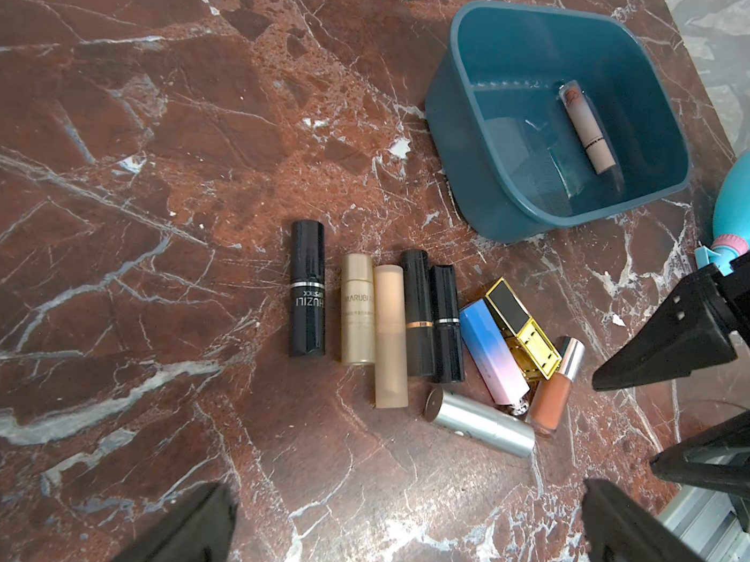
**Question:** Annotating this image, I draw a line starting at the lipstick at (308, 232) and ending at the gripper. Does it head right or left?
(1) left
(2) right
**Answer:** (2) right

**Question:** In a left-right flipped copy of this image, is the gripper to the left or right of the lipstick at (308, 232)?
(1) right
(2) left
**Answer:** (2) left

